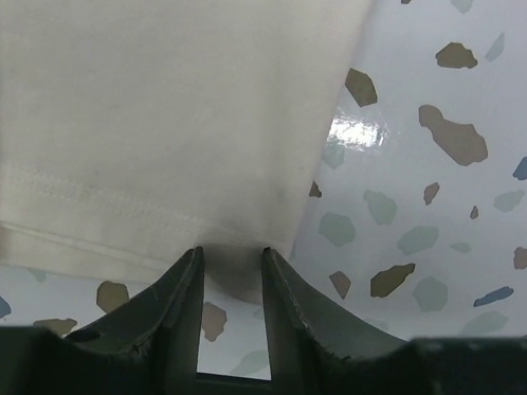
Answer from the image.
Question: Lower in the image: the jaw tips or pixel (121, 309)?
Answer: Pixel (121, 309) is lower in the image.

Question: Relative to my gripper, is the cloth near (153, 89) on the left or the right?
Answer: Left, I think.

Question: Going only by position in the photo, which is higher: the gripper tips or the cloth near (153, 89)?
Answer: The cloth near (153, 89) is higher in the photo.

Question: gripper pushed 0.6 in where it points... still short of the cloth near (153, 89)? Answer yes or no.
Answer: Yes.

